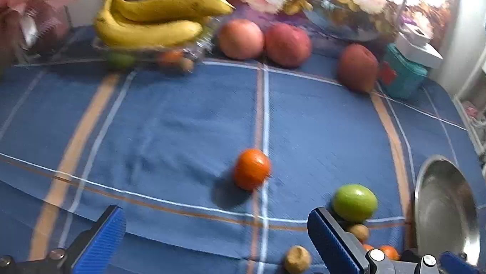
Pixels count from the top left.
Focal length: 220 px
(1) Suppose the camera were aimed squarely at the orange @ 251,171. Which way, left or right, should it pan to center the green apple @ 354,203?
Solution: Right.
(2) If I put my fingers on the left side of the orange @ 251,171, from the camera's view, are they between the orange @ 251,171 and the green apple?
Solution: No.
